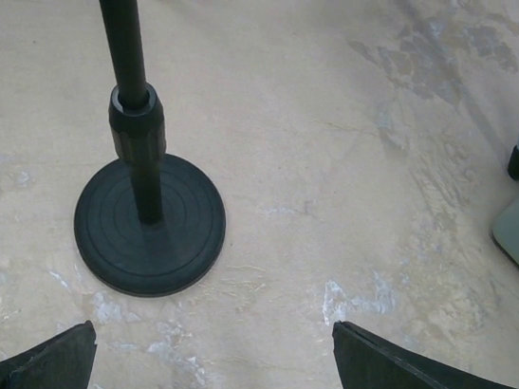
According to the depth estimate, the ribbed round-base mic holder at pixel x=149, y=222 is 28.8 centimetres from the camera.
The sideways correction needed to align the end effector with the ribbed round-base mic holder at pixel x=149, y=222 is 4.5 centimetres left.
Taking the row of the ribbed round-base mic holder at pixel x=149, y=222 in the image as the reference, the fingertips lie below it.
